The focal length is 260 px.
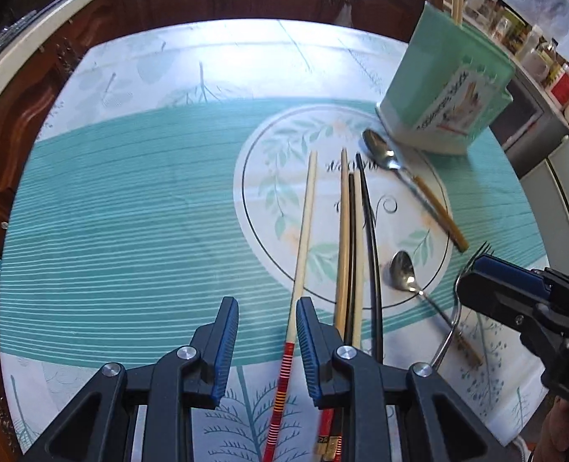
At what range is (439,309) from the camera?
191 millimetres

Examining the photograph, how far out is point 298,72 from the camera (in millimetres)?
284

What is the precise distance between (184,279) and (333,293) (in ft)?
0.366

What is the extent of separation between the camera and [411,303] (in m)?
0.194

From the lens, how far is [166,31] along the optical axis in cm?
30.3

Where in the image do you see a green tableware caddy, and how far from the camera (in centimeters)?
(446,93), 17.8 centimeters

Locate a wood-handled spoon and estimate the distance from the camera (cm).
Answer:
(412, 184), 24.0 cm

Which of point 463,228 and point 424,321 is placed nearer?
point 424,321

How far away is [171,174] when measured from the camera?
206 mm

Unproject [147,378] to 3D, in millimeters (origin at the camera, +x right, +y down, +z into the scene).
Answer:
(-44, 48, 65)

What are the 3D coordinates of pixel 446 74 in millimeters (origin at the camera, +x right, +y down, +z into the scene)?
(143, -137, 161)

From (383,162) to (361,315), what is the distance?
149 millimetres

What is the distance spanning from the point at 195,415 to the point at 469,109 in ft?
1.182

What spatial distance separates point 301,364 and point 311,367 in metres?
0.098

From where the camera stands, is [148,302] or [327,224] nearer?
[148,302]

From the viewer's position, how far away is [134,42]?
28.6 cm

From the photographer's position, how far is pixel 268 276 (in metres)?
0.186

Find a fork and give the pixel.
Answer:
(473, 259)

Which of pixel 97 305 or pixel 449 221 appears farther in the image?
pixel 449 221

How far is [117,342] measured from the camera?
5.81 inches
